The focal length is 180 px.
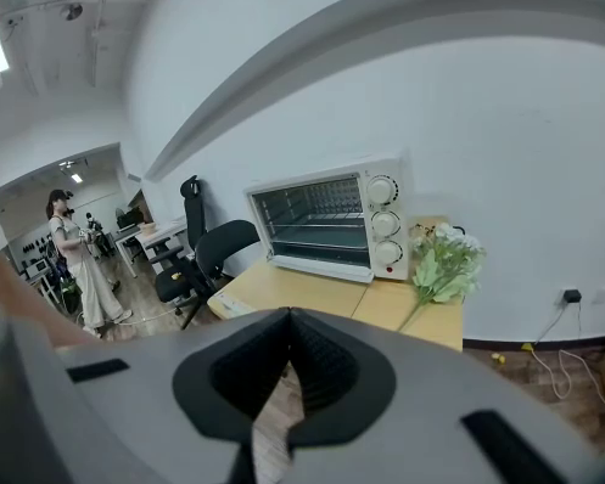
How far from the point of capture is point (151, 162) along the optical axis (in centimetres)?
162.7

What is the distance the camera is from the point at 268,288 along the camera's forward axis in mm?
508

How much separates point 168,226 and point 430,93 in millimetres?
2403

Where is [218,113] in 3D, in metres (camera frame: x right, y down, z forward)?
(-0.526, -0.801, 0.917)

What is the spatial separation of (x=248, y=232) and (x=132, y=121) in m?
2.695

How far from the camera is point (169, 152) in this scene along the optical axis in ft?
4.701

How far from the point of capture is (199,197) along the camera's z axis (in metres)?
1.304

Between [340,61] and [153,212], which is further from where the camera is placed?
[153,212]

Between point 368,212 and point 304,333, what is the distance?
0.294m

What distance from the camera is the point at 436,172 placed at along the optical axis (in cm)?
53.2

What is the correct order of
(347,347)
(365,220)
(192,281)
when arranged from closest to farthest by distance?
(347,347)
(365,220)
(192,281)

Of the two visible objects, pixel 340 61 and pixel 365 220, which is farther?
pixel 340 61

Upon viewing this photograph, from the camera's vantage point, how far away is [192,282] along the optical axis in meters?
1.323

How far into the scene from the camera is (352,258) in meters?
0.473

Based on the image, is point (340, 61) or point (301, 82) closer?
point (340, 61)

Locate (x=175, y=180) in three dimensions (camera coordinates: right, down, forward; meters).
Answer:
(-1.422, -0.663, 1.716)

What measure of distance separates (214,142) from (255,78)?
56.1cm

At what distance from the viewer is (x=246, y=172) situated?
1019mm

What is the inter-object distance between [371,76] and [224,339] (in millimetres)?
778

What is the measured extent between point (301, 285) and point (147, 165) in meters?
2.600

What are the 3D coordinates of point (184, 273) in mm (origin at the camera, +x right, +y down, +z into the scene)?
(-897, 259, 1257)

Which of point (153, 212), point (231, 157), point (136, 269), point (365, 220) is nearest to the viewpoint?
point (365, 220)

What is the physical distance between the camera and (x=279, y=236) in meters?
0.602
